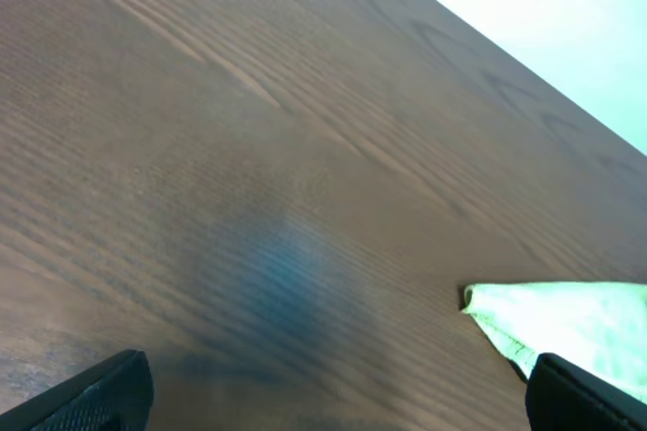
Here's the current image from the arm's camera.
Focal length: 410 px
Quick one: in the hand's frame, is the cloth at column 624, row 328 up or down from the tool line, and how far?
Shift 16.6 cm down.
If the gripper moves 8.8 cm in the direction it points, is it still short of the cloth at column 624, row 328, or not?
yes
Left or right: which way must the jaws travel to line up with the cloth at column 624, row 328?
Right, as far as I can tell.
